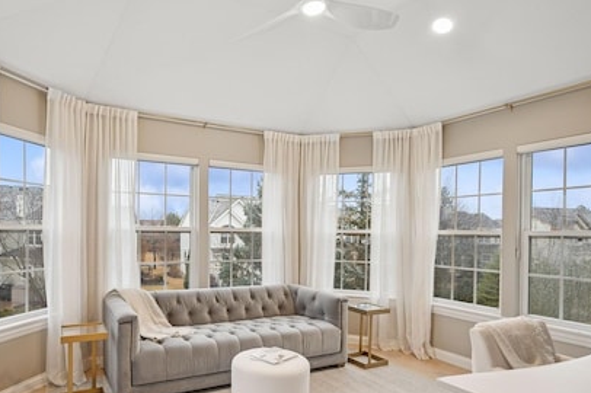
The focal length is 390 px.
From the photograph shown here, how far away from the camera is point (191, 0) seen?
10.5ft

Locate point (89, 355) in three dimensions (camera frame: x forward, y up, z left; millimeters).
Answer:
(3384, -1529, 1977)

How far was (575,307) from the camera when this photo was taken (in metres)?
3.86

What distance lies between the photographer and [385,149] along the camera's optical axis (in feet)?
16.6

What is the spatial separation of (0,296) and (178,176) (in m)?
2.17

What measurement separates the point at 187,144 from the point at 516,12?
3.15 meters

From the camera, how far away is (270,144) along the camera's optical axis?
16.3ft

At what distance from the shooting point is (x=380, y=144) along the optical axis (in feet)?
16.7

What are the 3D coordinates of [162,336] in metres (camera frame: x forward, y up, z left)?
(3.19, -1.22, 1.17)

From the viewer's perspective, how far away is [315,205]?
5.11 meters

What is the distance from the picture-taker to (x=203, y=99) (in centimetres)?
421

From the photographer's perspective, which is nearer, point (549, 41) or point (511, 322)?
point (511, 322)

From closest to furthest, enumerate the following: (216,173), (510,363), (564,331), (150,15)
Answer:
(510,363), (150,15), (564,331), (216,173)

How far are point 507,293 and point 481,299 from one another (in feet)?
1.11

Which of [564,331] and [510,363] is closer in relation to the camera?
[510,363]

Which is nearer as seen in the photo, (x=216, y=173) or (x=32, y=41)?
(x=32, y=41)

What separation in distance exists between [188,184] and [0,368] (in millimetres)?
2598

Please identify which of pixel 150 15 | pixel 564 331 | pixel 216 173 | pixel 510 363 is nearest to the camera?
pixel 510 363

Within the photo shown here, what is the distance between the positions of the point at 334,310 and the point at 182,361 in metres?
1.72

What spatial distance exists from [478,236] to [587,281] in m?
1.01

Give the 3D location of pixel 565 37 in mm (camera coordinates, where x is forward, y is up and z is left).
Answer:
(3483, 1180, -1978)

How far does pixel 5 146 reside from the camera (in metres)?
3.06

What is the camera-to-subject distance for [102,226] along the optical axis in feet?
11.9
